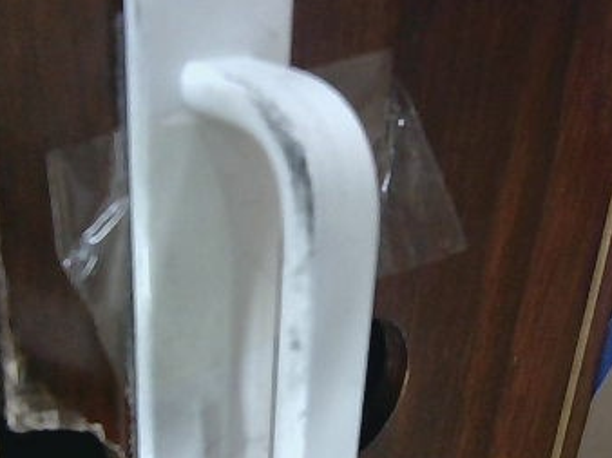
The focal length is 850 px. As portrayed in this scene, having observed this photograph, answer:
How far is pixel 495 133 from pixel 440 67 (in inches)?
1.07

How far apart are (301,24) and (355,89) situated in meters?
0.018

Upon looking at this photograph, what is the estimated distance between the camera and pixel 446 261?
19.9cm

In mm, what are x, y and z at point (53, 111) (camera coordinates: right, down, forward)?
(-36, -17, 123)

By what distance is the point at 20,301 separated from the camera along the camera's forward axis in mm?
128

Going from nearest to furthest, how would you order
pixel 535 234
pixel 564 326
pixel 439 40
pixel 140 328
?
1. pixel 140 328
2. pixel 439 40
3. pixel 535 234
4. pixel 564 326

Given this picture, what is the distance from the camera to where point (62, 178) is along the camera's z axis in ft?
0.413

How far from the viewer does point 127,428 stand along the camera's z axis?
14.7cm

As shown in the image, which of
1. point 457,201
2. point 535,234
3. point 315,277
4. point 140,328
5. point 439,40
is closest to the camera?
point 315,277

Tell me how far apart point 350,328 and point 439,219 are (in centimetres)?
4.6

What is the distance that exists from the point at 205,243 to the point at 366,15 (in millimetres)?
53

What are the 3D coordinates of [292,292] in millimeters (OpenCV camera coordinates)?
(-2, 9, 116)

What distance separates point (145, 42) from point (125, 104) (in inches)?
0.40

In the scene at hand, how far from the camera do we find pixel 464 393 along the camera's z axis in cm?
22.5

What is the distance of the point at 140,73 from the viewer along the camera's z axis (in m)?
0.123

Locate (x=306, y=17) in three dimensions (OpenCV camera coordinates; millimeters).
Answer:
(0, -36, 147)

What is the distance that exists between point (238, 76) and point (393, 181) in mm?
51

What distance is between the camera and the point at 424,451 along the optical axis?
22.1 cm

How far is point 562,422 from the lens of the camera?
26.8cm

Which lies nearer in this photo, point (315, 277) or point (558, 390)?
point (315, 277)

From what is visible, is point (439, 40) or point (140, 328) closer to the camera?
point (140, 328)

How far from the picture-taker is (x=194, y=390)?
14.6 cm

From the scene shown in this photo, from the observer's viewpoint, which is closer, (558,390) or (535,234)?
(535,234)
